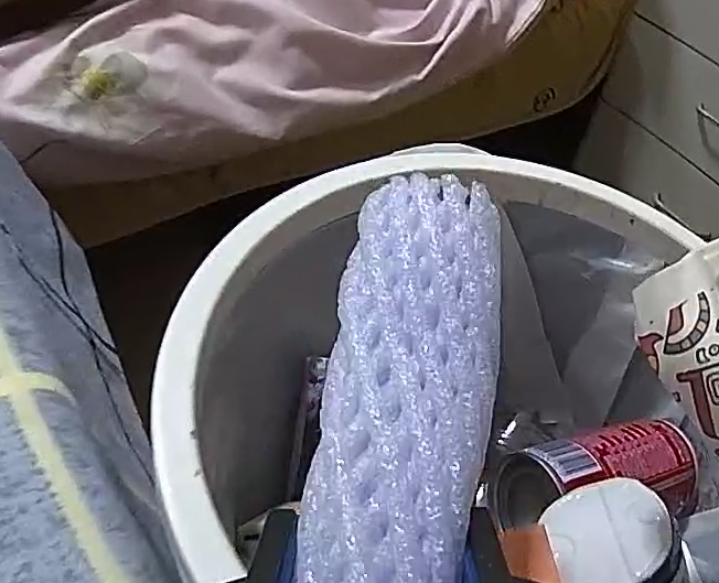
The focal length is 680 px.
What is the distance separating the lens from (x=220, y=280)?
0.694 feet

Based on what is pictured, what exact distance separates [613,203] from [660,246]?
0.090ft

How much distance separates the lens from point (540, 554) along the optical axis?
153mm

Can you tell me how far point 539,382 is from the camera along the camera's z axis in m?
0.332

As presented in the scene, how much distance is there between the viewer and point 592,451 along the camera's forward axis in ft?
0.823

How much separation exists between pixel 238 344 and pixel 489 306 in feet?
0.366

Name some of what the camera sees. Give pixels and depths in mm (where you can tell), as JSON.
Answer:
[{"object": "white trash bin", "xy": [182, 353], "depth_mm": 190}, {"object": "white bottle", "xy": [623, 573], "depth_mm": 176}, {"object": "pale purple foam net sleeve", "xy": [403, 441]}]

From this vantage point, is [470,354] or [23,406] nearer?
[470,354]

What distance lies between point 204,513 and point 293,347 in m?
0.105

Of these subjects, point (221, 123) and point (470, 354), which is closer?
point (470, 354)

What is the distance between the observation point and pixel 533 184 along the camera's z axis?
0.917ft

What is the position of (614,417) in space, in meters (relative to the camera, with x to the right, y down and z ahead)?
(0.127, 0.061, 0.318)

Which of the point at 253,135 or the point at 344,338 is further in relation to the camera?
the point at 253,135

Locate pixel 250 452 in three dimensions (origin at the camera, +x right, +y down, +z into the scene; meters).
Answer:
(-0.038, 0.055, 0.227)

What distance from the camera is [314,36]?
1.812 feet

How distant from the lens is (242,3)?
1.756ft

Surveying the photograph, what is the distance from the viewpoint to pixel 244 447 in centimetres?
22.3

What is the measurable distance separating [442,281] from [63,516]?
112 millimetres
